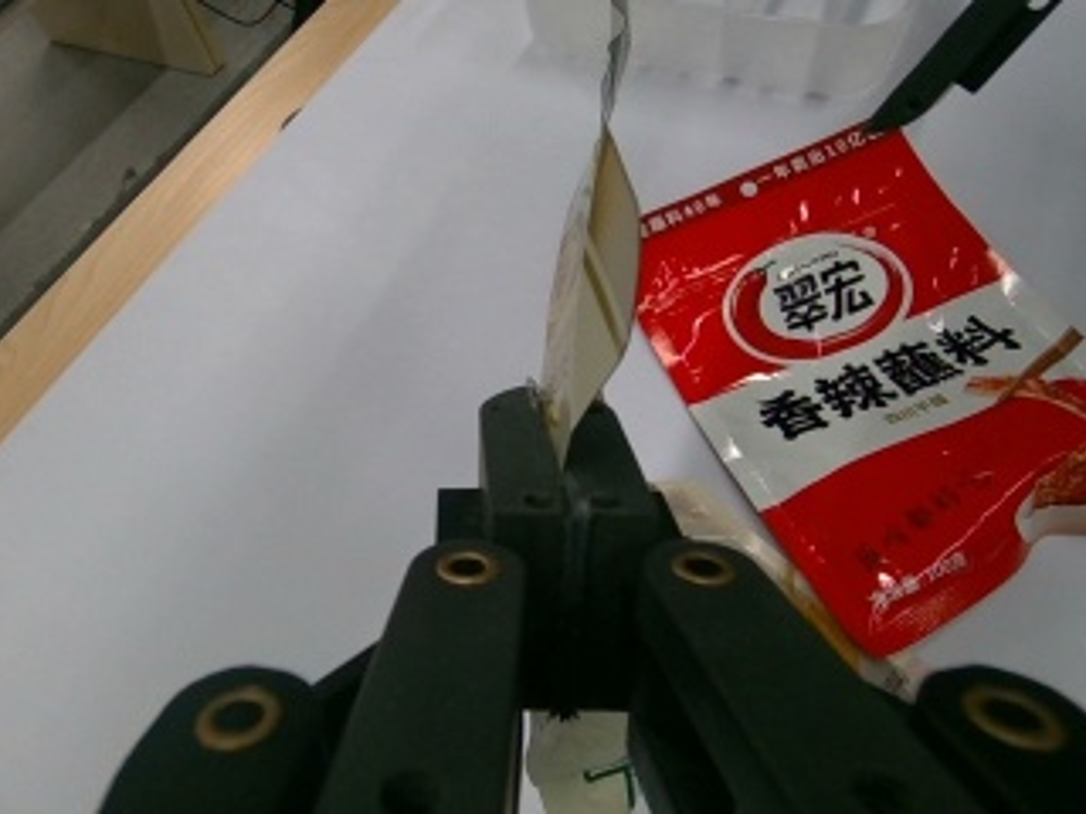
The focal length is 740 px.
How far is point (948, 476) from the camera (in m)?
0.271
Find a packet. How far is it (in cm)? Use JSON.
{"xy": [931, 432], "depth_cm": 28.6}
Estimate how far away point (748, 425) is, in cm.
31.5
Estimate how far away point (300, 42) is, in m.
0.576
